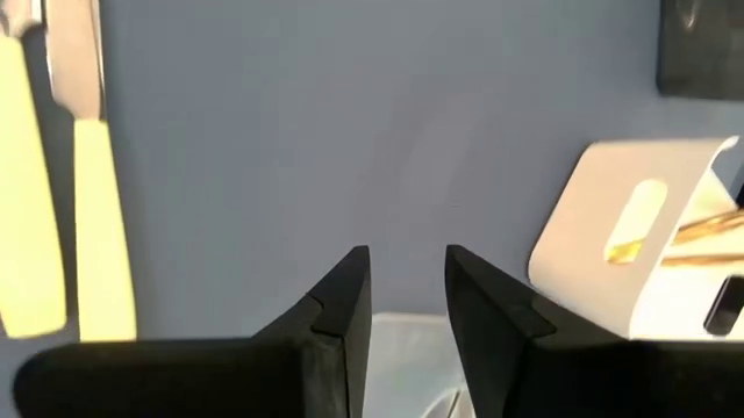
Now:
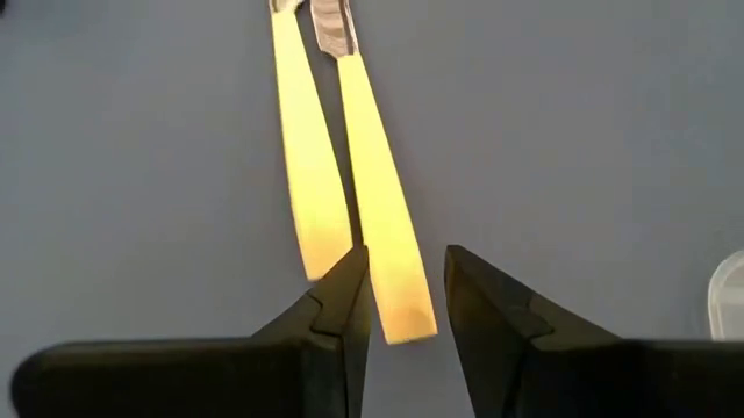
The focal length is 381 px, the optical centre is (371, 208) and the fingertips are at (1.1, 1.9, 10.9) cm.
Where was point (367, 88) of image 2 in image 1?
[108, 162]
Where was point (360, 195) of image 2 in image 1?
[81, 264]
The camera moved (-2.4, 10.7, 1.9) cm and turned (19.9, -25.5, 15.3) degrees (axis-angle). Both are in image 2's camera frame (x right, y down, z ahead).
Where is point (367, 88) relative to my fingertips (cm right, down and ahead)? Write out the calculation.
Match in image 1: (108, 162)
Lens distortion: small
Corrected for the turn = (108, 162) rotated by (-19.9, 25.5, -15.3) degrees = (318, 335)
Parallax in y = 335 − 88 = 247 px
Pixels from centre = 335 − 208 = 127 px
Depth = (focal length × move down − pixels from centre × move ahead) / parallax = (381 × 10.7 − 127 × 1.9) / 247 = (4076.7 − 241.3) / 247 = 3835.4 / 247 = 15.5 cm
Right of the camera = (x − centre x) × depth / focal length = (367 − 371) × 15.5 / 381 = -0.2 cm
Down from the camera = (y − centre y) × depth / focal length = (88 − 208) × 15.5 / 381 = -4.9 cm
From the fingertips = (right, down, depth) − fingertips = (-0.2, -4.9, 15.5) − (1.1, 1.9, 10.9) = (-1.3, -6.8, 4.6) cm
If I closed now, would that point be between the fingertips? no
